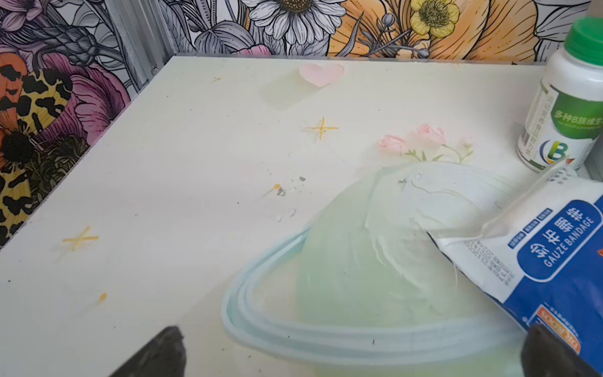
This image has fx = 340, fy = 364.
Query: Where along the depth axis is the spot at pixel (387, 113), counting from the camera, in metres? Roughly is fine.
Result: 0.33 m
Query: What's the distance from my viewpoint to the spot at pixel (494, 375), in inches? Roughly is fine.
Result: 7 in
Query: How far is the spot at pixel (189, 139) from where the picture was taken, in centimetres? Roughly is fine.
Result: 34 cm
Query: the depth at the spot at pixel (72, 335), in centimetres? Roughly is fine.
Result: 23 cm
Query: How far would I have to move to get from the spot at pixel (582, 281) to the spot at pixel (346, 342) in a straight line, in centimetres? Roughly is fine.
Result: 13 cm
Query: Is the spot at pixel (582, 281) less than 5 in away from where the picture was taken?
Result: no
